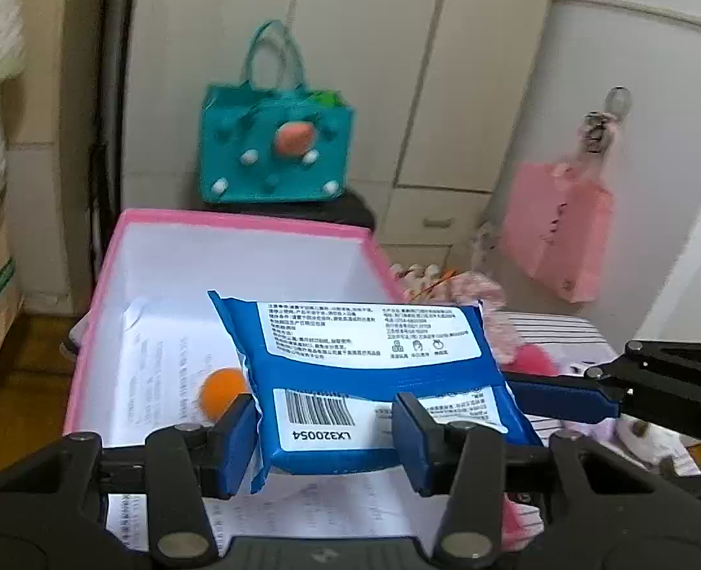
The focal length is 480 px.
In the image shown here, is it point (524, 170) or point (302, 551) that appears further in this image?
point (524, 170)

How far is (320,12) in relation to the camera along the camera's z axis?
0.96m

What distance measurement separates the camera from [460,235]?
1.50 m

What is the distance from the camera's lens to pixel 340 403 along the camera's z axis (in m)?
0.16

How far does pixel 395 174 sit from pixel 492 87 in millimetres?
370

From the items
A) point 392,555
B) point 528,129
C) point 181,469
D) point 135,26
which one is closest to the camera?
point 392,555

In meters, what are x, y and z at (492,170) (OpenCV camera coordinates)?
(0.428, -0.342, 1.388)

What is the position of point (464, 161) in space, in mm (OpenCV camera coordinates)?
(330, -353, 1334)

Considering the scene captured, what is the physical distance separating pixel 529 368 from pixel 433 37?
941 mm

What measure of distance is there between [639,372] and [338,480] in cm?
22.4

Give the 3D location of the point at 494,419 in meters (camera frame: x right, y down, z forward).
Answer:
(0.056, 0.052, 0.178)

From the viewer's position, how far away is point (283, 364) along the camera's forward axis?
166mm

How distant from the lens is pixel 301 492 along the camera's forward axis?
1.008 ft

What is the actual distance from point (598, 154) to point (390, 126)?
1.727 ft

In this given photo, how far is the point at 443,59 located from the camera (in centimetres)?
112.4

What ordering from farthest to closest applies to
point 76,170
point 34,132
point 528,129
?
point 528,129 → point 76,170 → point 34,132

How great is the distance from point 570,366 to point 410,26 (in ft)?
3.01

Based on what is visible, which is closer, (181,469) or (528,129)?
(181,469)

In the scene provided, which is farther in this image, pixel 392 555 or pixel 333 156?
pixel 333 156

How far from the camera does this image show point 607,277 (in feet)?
3.33

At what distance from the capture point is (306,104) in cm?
87.8

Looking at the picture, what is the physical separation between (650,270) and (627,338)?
0.16m

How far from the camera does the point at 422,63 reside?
1.11 meters
